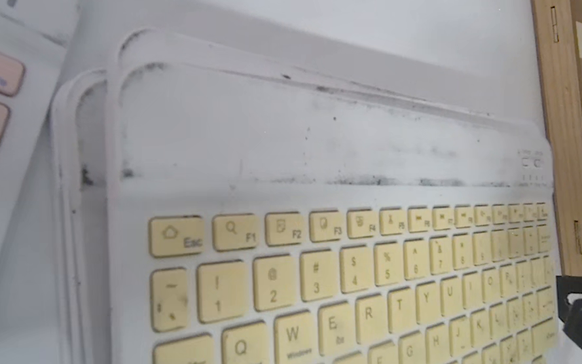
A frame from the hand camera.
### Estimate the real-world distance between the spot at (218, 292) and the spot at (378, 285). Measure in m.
0.059

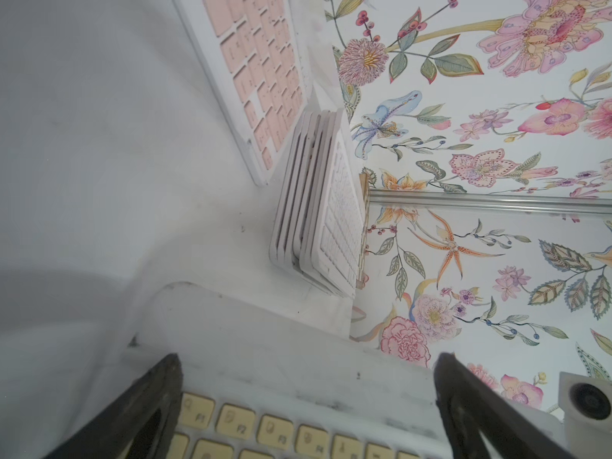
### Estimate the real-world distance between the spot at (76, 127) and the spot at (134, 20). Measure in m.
0.045

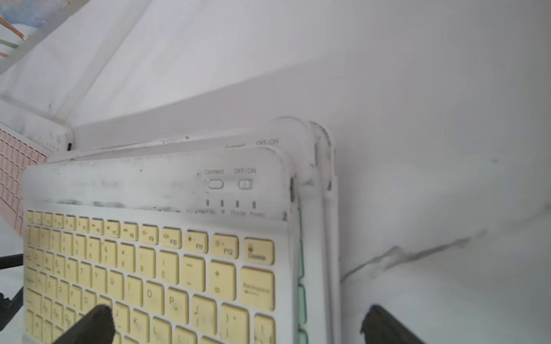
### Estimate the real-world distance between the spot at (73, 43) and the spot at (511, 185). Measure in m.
0.341

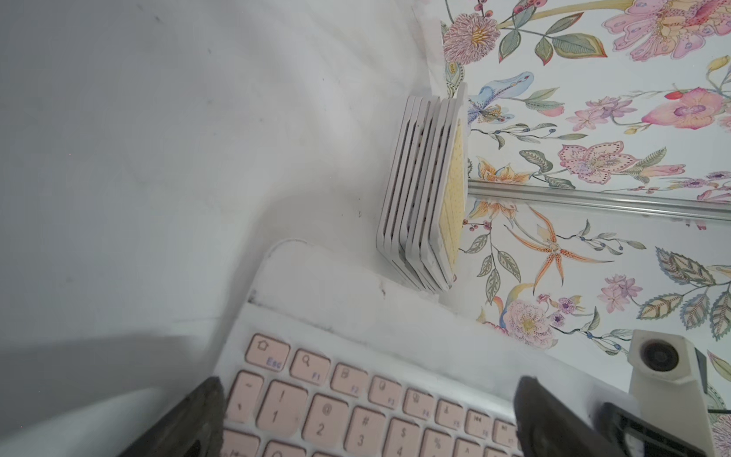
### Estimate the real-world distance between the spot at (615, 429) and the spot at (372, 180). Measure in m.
0.199

